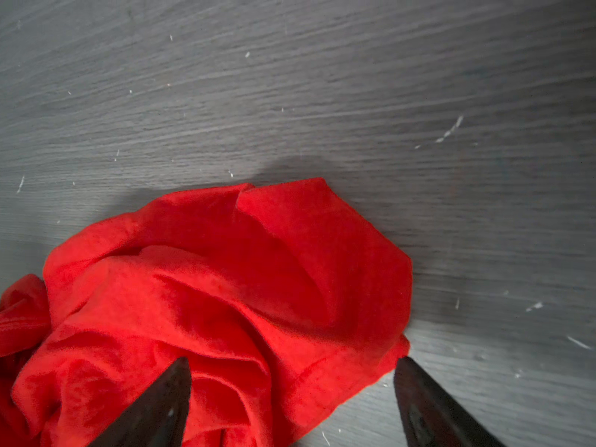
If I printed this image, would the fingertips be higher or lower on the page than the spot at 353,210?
The fingertips are lower in the image.
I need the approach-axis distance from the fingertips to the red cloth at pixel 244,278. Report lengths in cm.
Along where the gripper points, the separation between its tips and the red cloth at pixel 244,278 is 3.1 cm.
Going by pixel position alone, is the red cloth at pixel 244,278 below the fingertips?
No.
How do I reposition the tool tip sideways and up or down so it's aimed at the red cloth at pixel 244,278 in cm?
To point right at the red cloth at pixel 244,278, I need to shift 2.2 cm left and 1.6 cm up.
